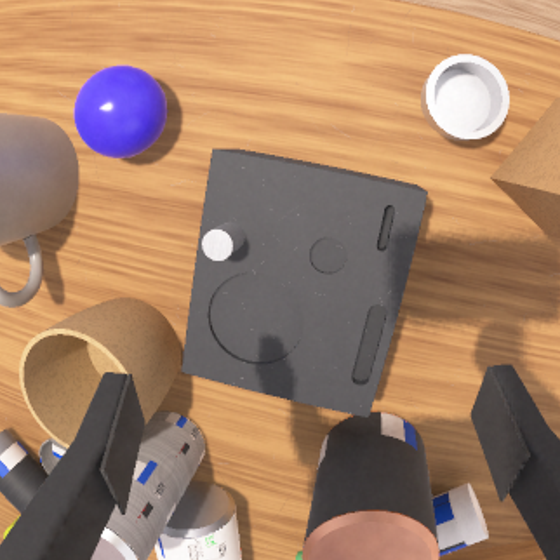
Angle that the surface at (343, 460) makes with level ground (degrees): 90°
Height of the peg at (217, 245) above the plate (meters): 0.024 meters
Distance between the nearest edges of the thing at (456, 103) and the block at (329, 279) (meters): 0.033 meters
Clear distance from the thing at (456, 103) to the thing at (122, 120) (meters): 0.148 meters
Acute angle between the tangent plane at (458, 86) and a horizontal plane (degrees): 0°
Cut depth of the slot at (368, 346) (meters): 0.006 meters
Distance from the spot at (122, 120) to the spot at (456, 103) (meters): 0.191 meters
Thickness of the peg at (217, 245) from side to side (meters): 0.015 meters
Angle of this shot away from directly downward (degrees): 18°
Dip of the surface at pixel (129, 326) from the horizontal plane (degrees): 87°
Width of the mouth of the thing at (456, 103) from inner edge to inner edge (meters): 0.039 meters
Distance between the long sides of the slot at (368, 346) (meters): 0.010 meters
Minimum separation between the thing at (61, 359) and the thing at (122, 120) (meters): 0.094 meters
